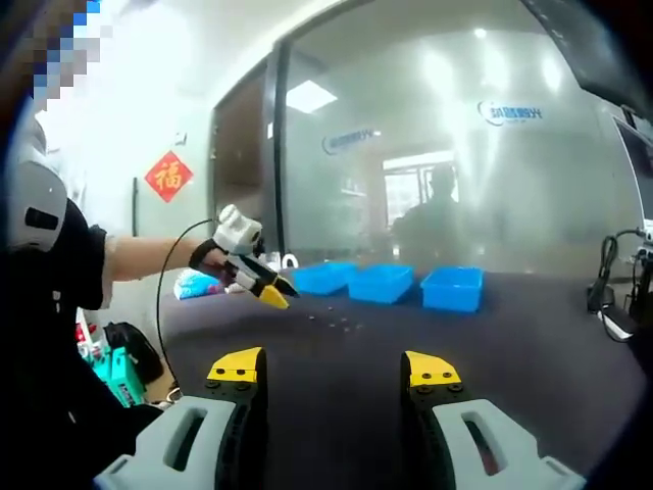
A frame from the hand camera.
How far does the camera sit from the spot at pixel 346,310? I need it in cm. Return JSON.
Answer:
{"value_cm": 41}
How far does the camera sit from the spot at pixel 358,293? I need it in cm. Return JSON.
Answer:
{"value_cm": 47}
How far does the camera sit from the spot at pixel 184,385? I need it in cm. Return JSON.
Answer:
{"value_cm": 17}
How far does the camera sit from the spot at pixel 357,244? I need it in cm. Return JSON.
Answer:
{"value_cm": 83}
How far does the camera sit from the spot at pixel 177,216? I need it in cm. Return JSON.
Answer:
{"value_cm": 136}
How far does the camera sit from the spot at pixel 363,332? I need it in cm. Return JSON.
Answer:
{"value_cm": 32}
